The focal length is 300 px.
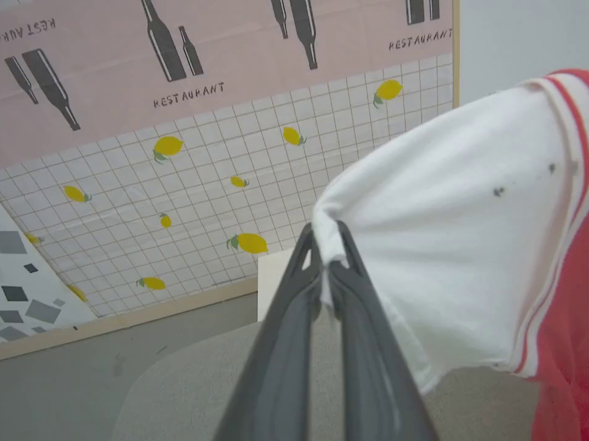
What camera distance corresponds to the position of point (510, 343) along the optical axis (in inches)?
4.87

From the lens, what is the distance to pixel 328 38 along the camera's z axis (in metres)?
0.699

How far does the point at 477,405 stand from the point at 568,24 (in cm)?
121.9

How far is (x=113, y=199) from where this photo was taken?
839mm

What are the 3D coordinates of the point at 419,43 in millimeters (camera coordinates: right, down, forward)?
(319, -455, 723)

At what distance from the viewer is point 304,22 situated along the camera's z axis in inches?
26.68

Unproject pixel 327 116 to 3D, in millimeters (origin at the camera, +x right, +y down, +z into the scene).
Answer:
(91, -282, 793)

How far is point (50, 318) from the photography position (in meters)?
1.027

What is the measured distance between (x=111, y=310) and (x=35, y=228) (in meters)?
0.354

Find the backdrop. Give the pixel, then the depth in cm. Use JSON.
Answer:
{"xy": [199, 202], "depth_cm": 87.6}

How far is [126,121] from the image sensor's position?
2.433 ft

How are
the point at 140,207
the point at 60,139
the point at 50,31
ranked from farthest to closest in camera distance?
the point at 140,207, the point at 60,139, the point at 50,31

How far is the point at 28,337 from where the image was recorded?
106.3 cm

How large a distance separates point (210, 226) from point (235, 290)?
0.272m

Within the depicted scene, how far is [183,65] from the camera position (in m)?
0.693

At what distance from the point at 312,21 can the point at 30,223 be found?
3.014 ft

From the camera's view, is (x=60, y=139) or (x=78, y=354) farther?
(x=78, y=354)

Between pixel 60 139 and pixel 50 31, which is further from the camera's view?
pixel 60 139
